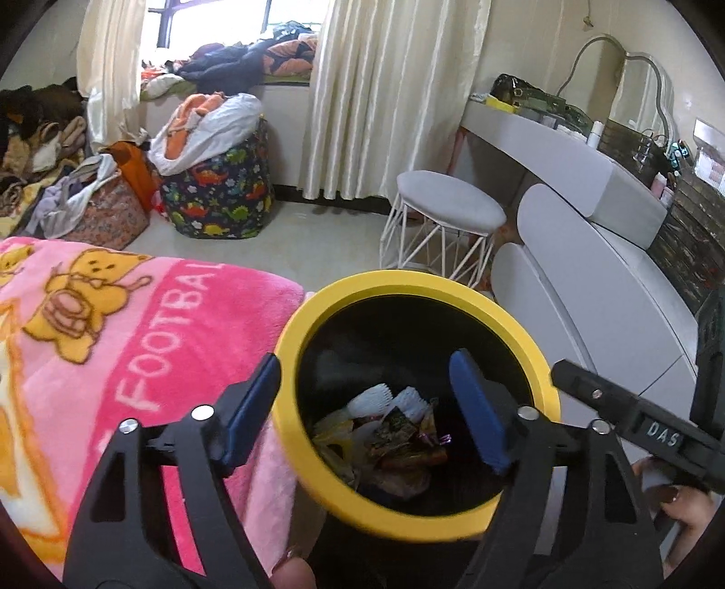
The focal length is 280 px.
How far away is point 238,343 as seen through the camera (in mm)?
240

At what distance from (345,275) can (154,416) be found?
973 millimetres

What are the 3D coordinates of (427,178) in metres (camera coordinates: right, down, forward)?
(0.209, -0.353, 0.836)

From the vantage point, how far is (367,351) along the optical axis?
34.5cm

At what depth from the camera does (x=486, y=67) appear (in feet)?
2.994

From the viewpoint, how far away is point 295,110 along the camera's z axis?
43.22 inches

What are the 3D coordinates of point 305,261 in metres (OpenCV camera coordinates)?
(-0.235, -0.110, 1.133)

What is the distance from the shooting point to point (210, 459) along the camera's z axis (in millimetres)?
54

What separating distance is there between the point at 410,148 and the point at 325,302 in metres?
1.120

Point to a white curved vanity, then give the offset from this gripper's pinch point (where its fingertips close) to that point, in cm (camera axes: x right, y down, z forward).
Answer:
(589, 281), offset (44.7, -4.8, 28.4)

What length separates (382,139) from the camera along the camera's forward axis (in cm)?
115.3

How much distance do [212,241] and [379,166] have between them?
85.0 cm

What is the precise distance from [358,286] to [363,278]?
1.1cm

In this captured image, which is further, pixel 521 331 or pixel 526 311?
pixel 526 311

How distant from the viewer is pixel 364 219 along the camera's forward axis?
1445 millimetres

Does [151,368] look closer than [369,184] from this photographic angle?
Yes

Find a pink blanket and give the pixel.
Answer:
(113, 345)

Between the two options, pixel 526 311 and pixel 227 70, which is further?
pixel 227 70

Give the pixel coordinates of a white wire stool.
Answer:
(449, 218)

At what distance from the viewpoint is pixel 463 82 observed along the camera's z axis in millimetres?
923
